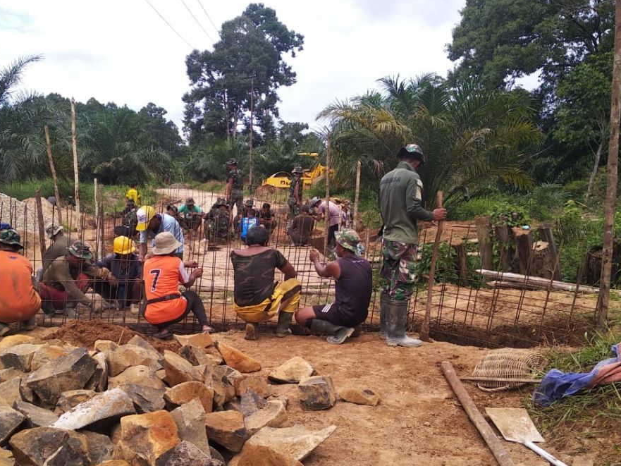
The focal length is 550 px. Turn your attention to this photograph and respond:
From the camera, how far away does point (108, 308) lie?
576 centimetres

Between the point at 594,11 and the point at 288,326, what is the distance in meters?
17.5

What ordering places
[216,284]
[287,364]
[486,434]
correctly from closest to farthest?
1. [486,434]
2. [287,364]
3. [216,284]

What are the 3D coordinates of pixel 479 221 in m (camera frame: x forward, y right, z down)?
(7.35, 2.19, -0.15)

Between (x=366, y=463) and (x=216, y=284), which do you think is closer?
(x=366, y=463)

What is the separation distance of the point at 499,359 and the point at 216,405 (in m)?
1.98

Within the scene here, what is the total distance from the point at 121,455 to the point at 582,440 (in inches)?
94.0

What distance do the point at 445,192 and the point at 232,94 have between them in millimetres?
25599

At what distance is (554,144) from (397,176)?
17290mm

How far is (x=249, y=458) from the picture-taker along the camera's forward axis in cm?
262

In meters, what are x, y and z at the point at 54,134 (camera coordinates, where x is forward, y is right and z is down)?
(15.53, -7.50, -2.89)

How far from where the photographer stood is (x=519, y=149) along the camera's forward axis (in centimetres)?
1335

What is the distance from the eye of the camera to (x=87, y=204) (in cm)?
1645

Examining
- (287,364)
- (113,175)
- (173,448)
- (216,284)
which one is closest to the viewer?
(173,448)

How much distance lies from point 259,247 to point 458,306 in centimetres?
262

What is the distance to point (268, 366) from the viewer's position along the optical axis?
4378 millimetres

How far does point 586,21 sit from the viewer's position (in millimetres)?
18521

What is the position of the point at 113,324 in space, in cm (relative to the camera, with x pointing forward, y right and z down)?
(484, -178, 83)

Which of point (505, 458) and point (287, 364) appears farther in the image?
point (287, 364)

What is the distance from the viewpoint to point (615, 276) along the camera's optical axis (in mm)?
7101

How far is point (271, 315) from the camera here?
5060 millimetres

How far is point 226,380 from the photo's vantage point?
144 inches

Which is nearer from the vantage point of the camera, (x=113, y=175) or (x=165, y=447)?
(x=165, y=447)
